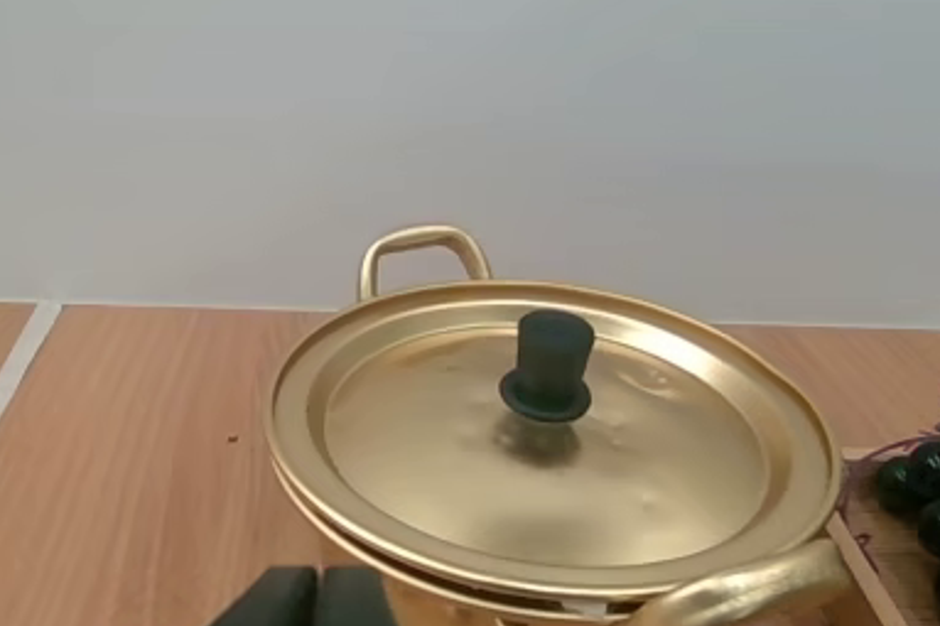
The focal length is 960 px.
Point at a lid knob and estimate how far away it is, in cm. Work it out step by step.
Pixel: (546, 391)
Edge pixels: (544, 421), (549, 311)
Size in pixels = sqrt((549 - 544)^2 + (421 - 311)^2) = 110 px
Actual size: about 3.3 cm
Distance from the camera = focal length * actual size / size in pixels = 960 * 3.3 / 110 = 28.8 cm
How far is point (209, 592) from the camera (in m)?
0.322
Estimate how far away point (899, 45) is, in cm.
44.0
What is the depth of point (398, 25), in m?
0.428
